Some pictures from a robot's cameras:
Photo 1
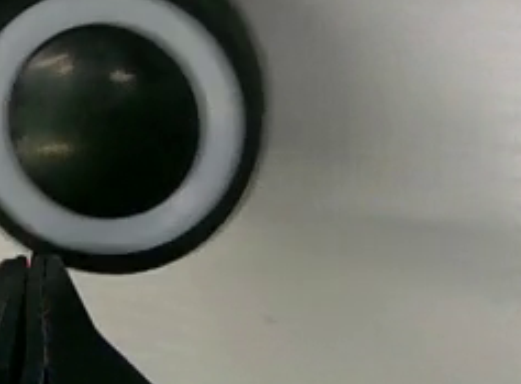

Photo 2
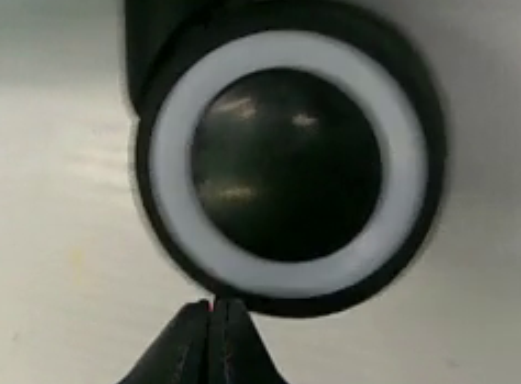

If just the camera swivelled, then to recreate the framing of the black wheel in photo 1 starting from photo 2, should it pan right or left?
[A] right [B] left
[A]
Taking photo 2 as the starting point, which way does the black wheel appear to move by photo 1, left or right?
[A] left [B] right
[A]
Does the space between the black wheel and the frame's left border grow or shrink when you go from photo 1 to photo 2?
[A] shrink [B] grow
[B]
